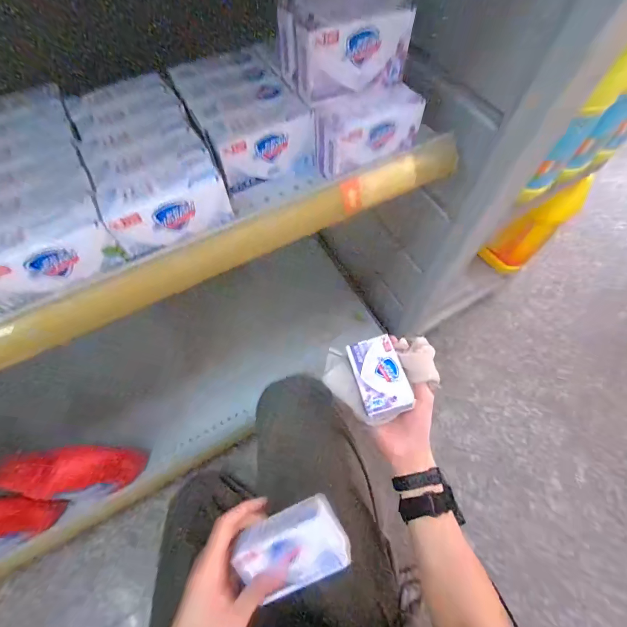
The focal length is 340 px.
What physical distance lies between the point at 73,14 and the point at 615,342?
4.511ft

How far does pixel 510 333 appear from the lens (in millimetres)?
975

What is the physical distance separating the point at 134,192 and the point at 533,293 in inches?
43.15

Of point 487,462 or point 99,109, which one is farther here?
point 487,462

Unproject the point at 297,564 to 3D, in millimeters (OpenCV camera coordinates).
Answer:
(-15, 243, 326)

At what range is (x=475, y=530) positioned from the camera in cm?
75.8

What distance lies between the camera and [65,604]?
0.687 meters

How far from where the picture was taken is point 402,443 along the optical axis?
1.451 ft

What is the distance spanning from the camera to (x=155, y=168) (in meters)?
0.280

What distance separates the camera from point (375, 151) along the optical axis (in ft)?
1.094

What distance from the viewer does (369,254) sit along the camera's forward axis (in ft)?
2.819

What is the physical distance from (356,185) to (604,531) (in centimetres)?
94.4

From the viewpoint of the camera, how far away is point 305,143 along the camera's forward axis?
336mm

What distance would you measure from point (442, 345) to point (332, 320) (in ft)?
1.041

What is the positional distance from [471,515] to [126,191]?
0.910 metres

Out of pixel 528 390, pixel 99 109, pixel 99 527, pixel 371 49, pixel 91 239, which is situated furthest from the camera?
pixel 528 390

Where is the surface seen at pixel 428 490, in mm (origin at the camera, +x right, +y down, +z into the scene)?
(144, 223, 423)

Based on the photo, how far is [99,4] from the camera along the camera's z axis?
1.023ft

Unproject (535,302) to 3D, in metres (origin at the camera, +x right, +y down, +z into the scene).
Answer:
(0.665, -0.033, 1.008)

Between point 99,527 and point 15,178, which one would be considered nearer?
point 15,178

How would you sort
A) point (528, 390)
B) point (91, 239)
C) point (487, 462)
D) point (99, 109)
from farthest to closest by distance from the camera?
point (528, 390)
point (487, 462)
point (99, 109)
point (91, 239)

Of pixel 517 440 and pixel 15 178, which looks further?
pixel 517 440

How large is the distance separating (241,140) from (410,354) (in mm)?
326
